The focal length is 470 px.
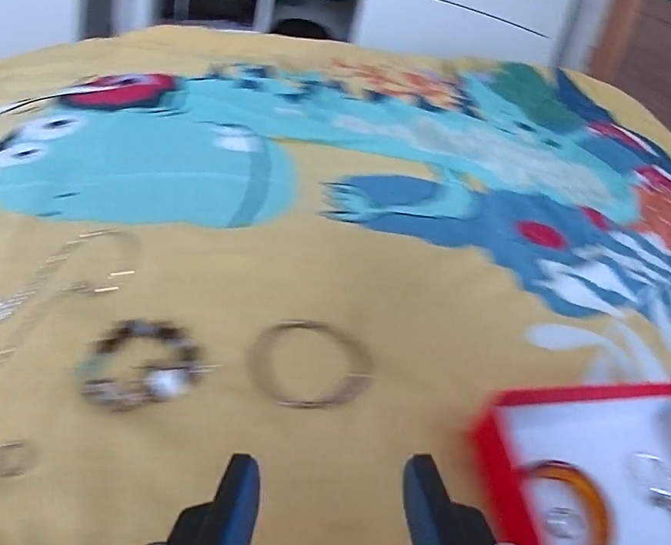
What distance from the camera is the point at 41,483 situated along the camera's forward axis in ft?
0.614

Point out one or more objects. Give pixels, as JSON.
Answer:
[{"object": "thin metal bangle", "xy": [309, 371]}]

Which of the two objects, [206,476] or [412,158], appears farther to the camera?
[412,158]

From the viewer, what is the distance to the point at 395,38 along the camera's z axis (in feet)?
4.584

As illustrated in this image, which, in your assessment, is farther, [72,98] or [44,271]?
[72,98]

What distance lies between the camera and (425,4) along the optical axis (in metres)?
1.337

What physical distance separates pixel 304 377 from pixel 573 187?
21.99 inches

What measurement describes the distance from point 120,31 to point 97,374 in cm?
175.5

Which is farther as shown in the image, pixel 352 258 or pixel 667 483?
pixel 352 258

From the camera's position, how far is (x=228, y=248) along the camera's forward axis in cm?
35.8

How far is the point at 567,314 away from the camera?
37.9 centimetres

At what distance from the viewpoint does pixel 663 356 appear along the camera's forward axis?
36.7 centimetres

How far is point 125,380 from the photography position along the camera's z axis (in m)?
0.247

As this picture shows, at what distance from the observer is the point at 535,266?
428mm

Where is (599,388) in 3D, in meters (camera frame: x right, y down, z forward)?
(0.174, 0.071, 0.269)

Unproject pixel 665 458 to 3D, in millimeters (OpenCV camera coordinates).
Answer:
(253, 130, 273)

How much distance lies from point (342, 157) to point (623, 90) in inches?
45.62

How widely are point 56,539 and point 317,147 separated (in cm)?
47.4
